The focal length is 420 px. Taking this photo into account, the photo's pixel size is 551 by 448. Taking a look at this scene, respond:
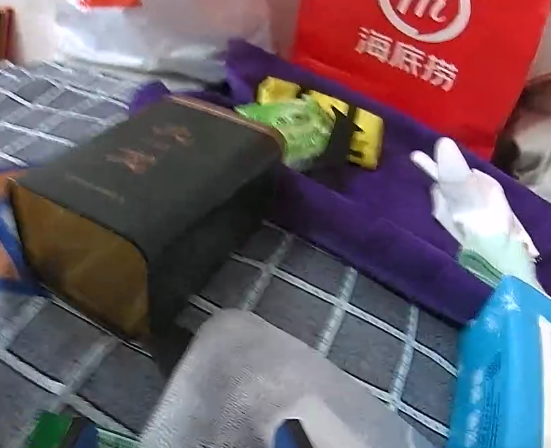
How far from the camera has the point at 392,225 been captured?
0.225m

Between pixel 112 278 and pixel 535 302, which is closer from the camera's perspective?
pixel 112 278

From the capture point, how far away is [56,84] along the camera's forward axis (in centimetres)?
35.4

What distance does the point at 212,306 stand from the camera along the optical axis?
0.640 feet

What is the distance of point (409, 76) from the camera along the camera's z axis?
1.227ft

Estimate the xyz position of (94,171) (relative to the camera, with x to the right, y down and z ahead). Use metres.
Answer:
(-0.071, -0.024, 0.157)

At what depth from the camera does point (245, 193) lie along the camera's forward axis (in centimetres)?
19.3

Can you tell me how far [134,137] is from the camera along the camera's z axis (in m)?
0.183

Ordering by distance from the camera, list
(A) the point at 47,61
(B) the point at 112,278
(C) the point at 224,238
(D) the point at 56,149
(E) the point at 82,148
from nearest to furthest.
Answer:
(B) the point at 112,278 < (E) the point at 82,148 < (C) the point at 224,238 < (D) the point at 56,149 < (A) the point at 47,61

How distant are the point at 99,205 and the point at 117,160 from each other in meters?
0.031

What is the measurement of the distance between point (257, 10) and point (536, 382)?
392 mm

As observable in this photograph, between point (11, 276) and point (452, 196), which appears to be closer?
point (11, 276)

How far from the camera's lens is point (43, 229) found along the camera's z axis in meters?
0.153

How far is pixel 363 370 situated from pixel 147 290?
111 millimetres

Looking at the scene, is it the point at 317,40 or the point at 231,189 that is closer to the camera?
the point at 231,189

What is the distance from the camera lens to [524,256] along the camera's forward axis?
247 millimetres

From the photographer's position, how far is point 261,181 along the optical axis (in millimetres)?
207

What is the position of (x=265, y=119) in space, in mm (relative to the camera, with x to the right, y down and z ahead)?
(-5, -72, 280)

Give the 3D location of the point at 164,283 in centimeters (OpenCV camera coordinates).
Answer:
(-4.2, 2.2, 15.2)

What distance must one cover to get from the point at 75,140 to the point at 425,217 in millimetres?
269

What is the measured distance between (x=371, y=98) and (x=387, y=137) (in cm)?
4.5

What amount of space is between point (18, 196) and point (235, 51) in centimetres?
27.5

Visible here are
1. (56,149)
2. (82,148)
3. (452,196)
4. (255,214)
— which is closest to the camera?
(82,148)
